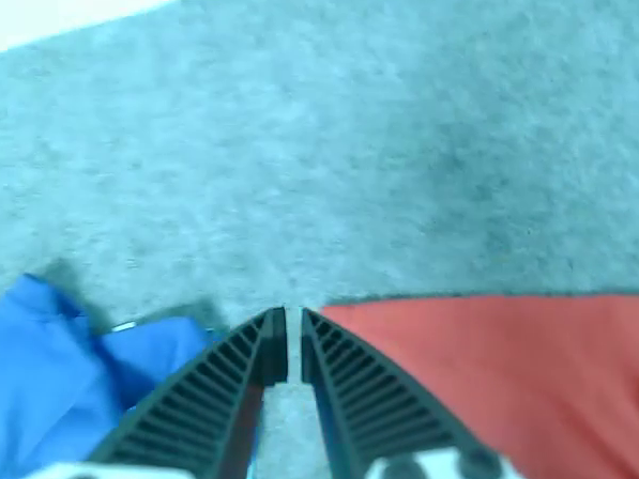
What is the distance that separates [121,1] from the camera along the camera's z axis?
314mm

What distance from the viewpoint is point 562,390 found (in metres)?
0.277

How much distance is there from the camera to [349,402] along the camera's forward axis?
0.095m

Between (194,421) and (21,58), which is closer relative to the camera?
(194,421)

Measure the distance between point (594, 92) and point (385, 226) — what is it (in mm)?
141

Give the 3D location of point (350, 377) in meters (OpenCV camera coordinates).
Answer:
(0.007, 0.029, 0.104)

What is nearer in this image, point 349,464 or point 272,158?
point 349,464

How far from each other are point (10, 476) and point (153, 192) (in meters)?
0.183

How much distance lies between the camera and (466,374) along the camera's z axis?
280mm

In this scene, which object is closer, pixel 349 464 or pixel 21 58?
pixel 349 464

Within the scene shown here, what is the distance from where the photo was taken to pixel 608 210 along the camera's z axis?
28.3cm

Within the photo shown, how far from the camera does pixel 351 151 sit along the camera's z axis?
11.35 inches

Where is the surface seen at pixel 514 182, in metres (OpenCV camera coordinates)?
(0.113, -0.033, 0.285)

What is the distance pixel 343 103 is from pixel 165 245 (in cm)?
13.6

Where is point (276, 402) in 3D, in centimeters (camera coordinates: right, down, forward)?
(-2.5, 9.6, 28.8)

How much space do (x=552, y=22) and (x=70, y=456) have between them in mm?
367

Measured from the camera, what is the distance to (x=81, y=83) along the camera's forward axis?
0.983 ft

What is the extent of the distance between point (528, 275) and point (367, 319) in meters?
0.095

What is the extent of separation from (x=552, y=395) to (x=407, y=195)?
137 millimetres

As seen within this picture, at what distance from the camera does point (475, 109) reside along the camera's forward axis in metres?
0.287

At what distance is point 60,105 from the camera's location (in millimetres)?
301
